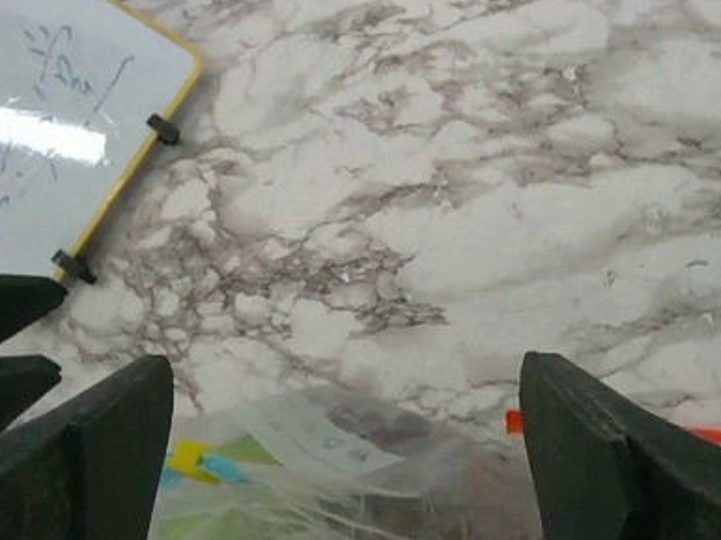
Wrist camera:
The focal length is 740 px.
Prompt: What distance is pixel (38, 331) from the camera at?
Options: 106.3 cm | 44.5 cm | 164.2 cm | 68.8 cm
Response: 68.8 cm

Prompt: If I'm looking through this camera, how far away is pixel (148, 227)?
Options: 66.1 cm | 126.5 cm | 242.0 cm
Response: 66.1 cm

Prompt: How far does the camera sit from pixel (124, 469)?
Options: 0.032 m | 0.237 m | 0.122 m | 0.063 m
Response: 0.122 m

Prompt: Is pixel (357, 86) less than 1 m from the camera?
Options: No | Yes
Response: Yes

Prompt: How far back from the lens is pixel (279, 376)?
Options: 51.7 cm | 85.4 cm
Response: 51.7 cm

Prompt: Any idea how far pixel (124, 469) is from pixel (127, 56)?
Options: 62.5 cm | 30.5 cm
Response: 62.5 cm

